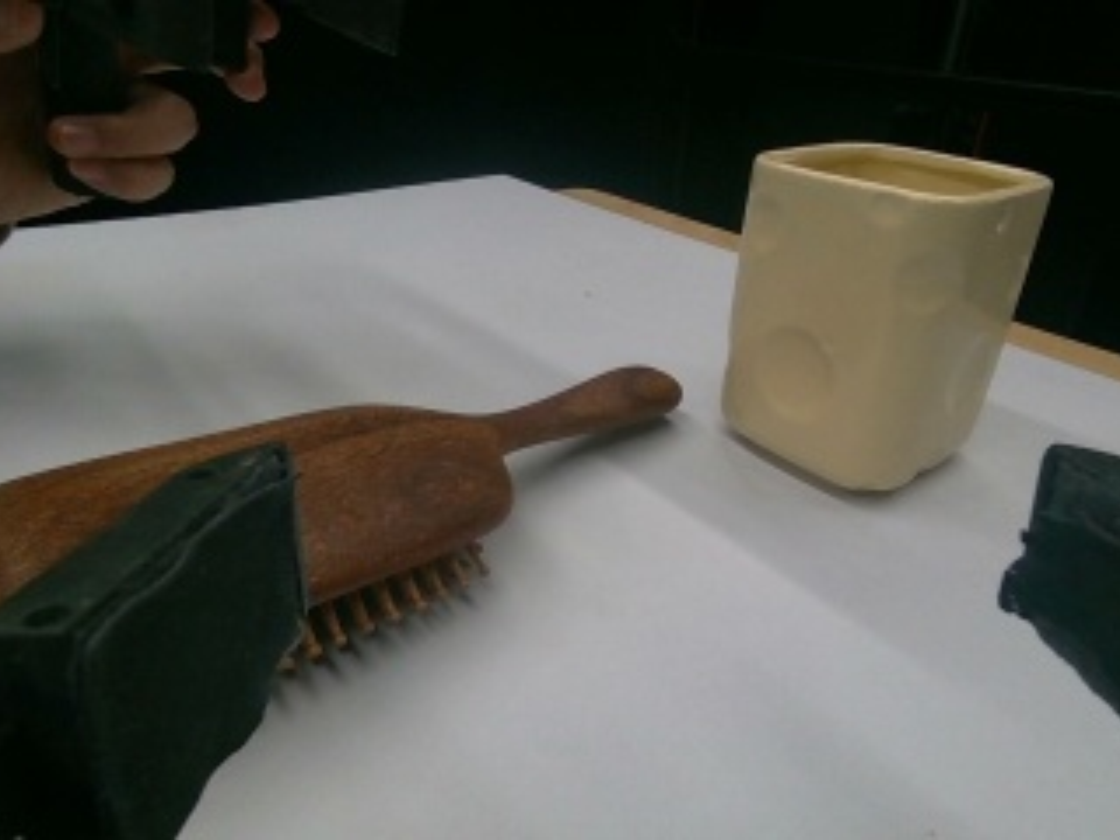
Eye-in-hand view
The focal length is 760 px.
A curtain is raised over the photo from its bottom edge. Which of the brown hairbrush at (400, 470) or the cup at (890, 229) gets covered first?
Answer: The brown hairbrush
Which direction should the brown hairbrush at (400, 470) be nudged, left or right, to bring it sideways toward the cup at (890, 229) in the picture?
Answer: Right
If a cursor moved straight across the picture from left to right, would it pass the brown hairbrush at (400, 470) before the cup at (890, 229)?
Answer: Yes
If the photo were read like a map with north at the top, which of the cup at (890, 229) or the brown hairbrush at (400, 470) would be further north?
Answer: The cup
